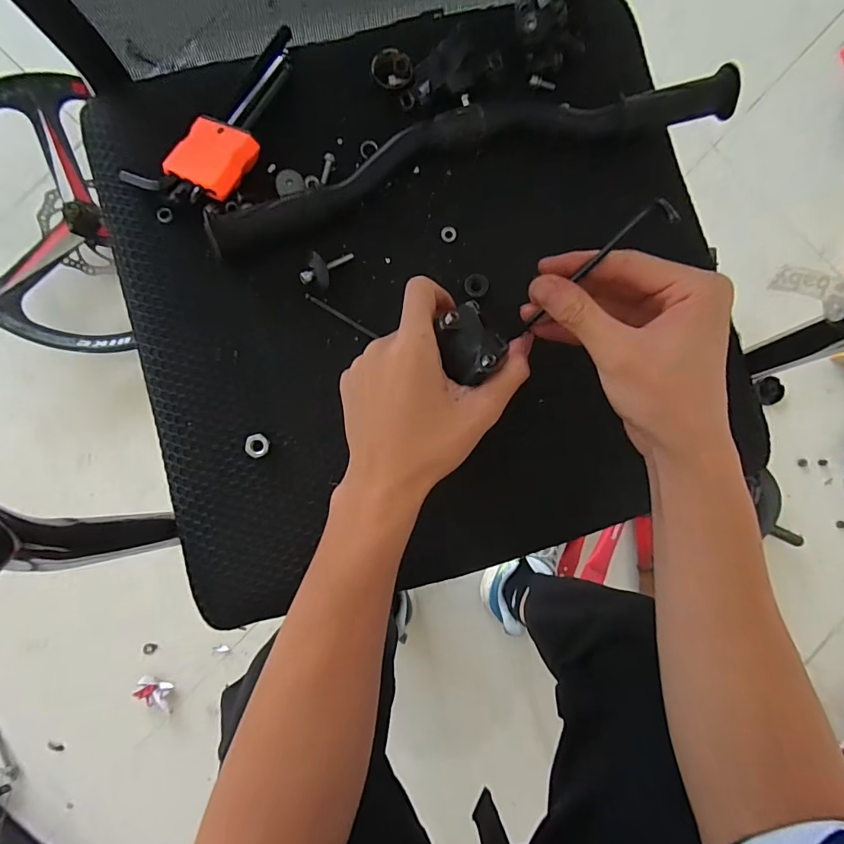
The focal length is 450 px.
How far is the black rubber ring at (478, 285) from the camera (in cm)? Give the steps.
Edge pixels: (463, 285), (489, 285)
Real size ≈ 2.1 cm
Apparent size = 489 − 463 = 26 px
Depth = focal length × real size ÷ apparent size = 450 × 2.1 ÷ 26 = 36.3 cm
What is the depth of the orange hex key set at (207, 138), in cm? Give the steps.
Edge pixels: (122, 181), (290, 30)
Real size ≈ 17.2 cm
Apparent size = √((290 − 122)² + (181 − 30)²) = 226 px
Depth = focal length × real size ÷ apparent size = 450 × 17.2 ÷ 226 = 34.2 cm
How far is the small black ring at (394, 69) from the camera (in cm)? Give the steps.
Edge pixels: (370, 68), (414, 68)
Real size ≈ 3.4 cm
Apparent size = 414 − 370 = 44 px
Depth = focal length × real size ÷ apparent size = 450 × 3.4 ÷ 44 = 34.8 cm
